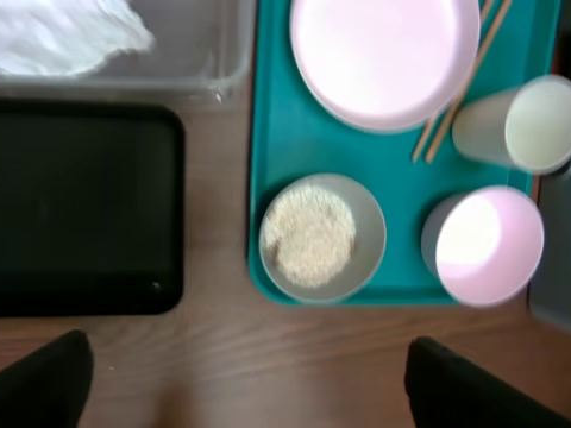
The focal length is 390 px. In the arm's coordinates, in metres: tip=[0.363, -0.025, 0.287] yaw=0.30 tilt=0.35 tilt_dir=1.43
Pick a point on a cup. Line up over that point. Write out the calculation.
Cup: at (518, 130)
Going straight down, the gripper lands at: (203, 208)
Offset right in the picture ≈ 0.262 m
Offset up in the picture ≈ 0.077 m
Picture right, in the arm's axes = (cos(yaw), sin(yaw)) = (cos(0.30), sin(0.30)) = (0.955, 0.296)
Picture up, in the arm's axes = (-sin(yaw), cos(yaw)) = (-0.296, 0.955)
Move = offset right · picture right + offset up · picture up = 0.262 · (0.955, 0.296) + 0.077 · (-0.296, 0.955) = (0.227, 0.151) m
Target = tip + move = (0.363, -0.025) + (0.227, 0.151) = (0.590, 0.126) m
Length of the move = √(0.227² + 0.151²) = 0.273 m
Already lined up (within 0.02 m)? 0.273 ≥ 0.02, so no
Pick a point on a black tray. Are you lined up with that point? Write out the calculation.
Black tray: at (26, 188)
Going straight down, the gripper lands at: (203, 208)
Offset right in the picture ≈ -0.162 m
Offset up in the picture ≈ 0.020 m
Picture right, in the arm's axes = (cos(yaw), sin(yaw)) = (cos(0.30), sin(0.30)) = (0.955, 0.296)
Picture up, in the arm's axes = (-sin(yaw), cos(yaw)) = (-0.296, 0.955)
Move = offset right · picture right + offset up · picture up = -0.162 · (0.955, 0.296) + 0.020 · (-0.296, 0.955) = (-0.161, -0.029) m
Target = tip + move = (0.363, -0.025) + (-0.161, -0.029) = (0.202, -0.054) m
Length of the move = √((-0.161)² + (-0.029)²) = 0.164 m
Lined up (within 0.02 m)? 0.164 ≥ 0.02, so no
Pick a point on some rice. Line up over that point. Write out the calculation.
Rice: at (309, 226)
Going straight down, the gripper lands at: (203, 208)
Offset right in the picture ≈ 0.105 m
Offset up in the picture ≈ -0.017 m
Picture right, in the arm's axes = (cos(yaw), sin(yaw)) = (cos(0.30), sin(0.30)) = (0.955, 0.296)
Picture up, in the arm's axes = (-sin(yaw), cos(yaw)) = (-0.296, 0.955)
Move = offset right · picture right + offset up · picture up = 0.105 · (0.955, 0.296) + (-0.017) · (-0.296, 0.955) = (0.105, 0.015) m
Target = tip + move = (0.363, -0.025) + (0.105, 0.015) = (0.468, -0.010) m
Length of the move = √(0.105² + 0.015²) = 0.106 m
Already lined up (within 0.02 m)? 0.106 ≥ 0.02, so no
